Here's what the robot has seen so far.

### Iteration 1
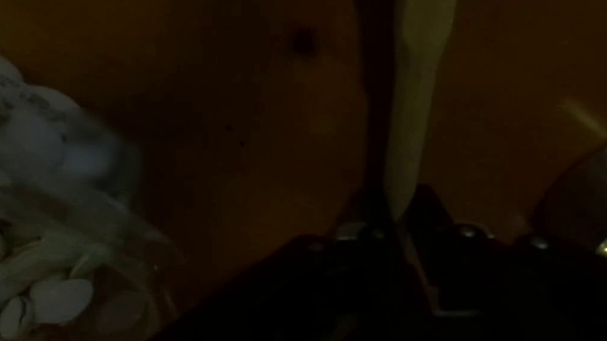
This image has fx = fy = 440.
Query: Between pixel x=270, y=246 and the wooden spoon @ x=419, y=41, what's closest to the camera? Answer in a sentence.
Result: Between pixel x=270, y=246 and the wooden spoon @ x=419, y=41, the one closer to the camera is the wooden spoon @ x=419, y=41.
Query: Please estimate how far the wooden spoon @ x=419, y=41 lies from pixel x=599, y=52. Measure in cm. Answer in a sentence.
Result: The wooden spoon @ x=419, y=41 and pixel x=599, y=52 are 7.3 cm apart.
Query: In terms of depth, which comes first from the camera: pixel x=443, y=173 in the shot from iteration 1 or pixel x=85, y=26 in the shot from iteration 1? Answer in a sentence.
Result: From the camera's viewpoint, the closer of pixel x=443, y=173 in the shot from iteration 1 and pixel x=85, y=26 in the shot from iteration 1 is pixel x=85, y=26 in the shot from iteration 1.

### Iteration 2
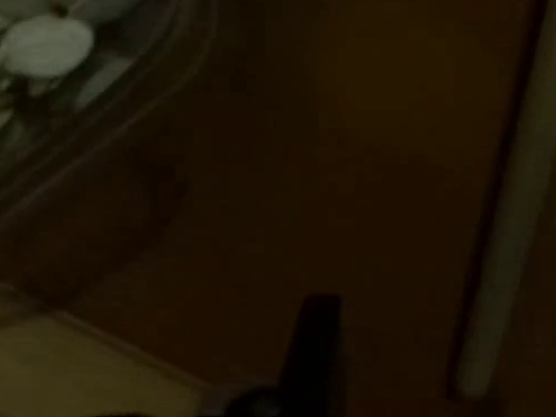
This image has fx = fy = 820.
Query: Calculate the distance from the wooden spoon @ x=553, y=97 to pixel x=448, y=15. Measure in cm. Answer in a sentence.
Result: Measured in 3D, the distance from the wooden spoon @ x=553, y=97 to pixel x=448, y=15 is 3.5 cm.
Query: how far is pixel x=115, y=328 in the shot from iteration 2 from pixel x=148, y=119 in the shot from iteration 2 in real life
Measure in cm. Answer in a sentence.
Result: Pixel x=115, y=328 in the shot from iteration 2 lies at a distance from pixel x=148, y=119 in the shot from iteration 2 of about 7.8 cm.
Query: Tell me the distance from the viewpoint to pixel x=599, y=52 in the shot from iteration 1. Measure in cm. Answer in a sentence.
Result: Pixel x=599, y=52 in the shot from iteration 1 sits 14.7 cm from the camera.
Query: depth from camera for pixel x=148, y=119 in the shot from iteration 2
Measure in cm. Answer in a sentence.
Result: Pixel x=148, y=119 in the shot from iteration 2 lies at roughly 23.5 cm from the camera.
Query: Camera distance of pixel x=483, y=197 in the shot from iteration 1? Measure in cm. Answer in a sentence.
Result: The camera sees pixel x=483, y=197 in the shot from iteration 1 at a depth of 18.0 cm.
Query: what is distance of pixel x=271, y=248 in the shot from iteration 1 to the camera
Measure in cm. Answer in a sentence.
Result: Pixel x=271, y=248 in the shot from iteration 1 sits 18.3 cm from the camera.
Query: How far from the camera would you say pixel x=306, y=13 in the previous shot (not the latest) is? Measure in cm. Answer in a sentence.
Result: The depth of pixel x=306, y=13 in the previous shot (not the latest) is 13.0 cm.
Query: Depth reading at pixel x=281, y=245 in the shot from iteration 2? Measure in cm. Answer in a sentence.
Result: From the lens, pixel x=281, y=245 in the shot from iteration 2 is about 25.2 cm away.
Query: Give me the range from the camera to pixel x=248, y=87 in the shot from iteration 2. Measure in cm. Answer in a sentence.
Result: The estimated depth of pixel x=248, y=87 in the shot from iteration 2 from the camera is 22.6 cm.
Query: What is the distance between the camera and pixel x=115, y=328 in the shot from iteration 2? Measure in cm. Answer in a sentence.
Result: Relative to the camera, pixel x=115, y=328 in the shot from iteration 2 sits at a depth of 27.7 cm.
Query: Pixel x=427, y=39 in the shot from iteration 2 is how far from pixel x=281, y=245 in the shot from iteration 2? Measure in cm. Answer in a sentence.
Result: Pixel x=281, y=245 in the shot from iteration 2 and pixel x=427, y=39 in the shot from iteration 2 are 7.8 cm apart.
